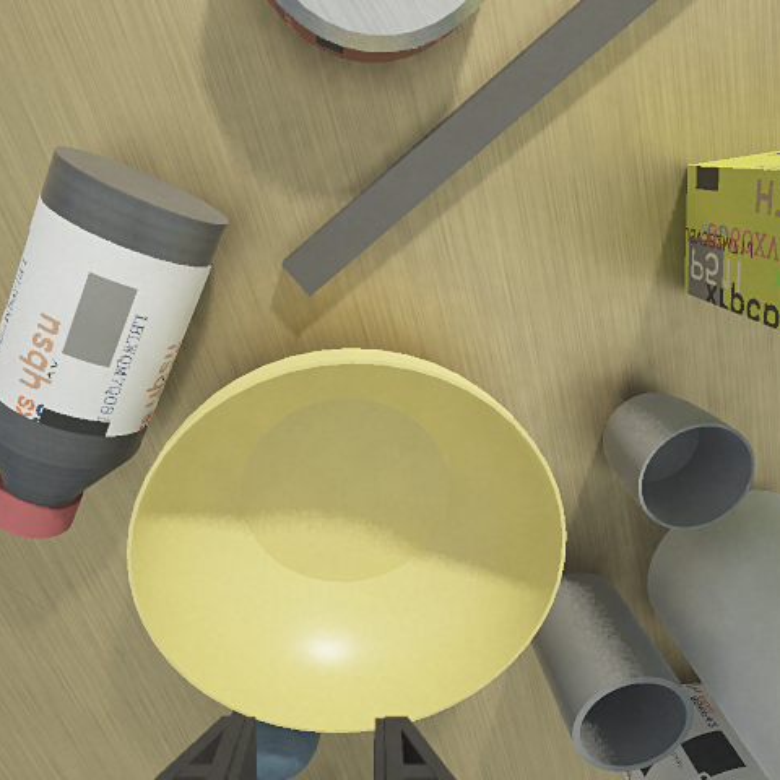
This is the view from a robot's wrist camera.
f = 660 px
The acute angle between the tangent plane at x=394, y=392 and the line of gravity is 55°.
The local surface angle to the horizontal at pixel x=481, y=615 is 64°.
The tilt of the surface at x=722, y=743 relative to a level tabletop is 90°.
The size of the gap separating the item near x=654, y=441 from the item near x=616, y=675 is 5.1 cm.
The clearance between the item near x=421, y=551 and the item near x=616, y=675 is 3.1 cm.
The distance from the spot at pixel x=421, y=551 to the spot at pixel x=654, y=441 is 11.0 cm.
